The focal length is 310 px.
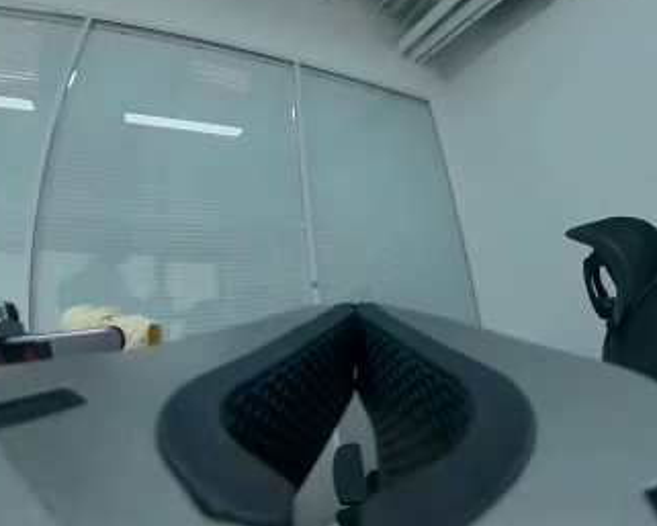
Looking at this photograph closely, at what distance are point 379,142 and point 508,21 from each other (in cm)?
139.6

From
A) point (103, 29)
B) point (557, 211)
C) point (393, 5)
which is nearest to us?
point (103, 29)

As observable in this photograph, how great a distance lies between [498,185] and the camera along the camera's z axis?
183.2 centimetres

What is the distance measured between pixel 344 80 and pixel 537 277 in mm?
1689

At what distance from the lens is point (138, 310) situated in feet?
3.583

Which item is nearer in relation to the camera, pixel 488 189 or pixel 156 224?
pixel 156 224

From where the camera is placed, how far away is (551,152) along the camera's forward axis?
58.14 inches

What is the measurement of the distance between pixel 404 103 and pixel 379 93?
0.698ft

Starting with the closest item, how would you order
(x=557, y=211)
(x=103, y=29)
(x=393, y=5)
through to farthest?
1. (x=103, y=29)
2. (x=557, y=211)
3. (x=393, y=5)

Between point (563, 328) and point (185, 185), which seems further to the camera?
point (563, 328)

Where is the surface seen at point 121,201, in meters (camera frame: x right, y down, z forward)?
(-0.797, -0.188, 1.085)

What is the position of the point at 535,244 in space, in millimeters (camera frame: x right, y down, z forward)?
(1231, -45, 1650)

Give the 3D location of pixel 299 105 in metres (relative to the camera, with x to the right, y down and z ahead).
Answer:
(-0.168, -0.812, 1.477)

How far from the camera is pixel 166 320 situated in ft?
3.727

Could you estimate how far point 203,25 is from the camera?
124.8cm

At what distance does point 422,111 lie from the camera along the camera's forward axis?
1935 millimetres

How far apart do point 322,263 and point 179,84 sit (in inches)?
41.79

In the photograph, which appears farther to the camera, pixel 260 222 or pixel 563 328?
pixel 563 328

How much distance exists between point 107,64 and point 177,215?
775mm

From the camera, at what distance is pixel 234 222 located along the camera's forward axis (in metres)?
1.287

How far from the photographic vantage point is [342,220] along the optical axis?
5.018 feet

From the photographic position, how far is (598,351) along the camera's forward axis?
139.9cm

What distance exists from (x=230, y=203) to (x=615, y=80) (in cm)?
209.4
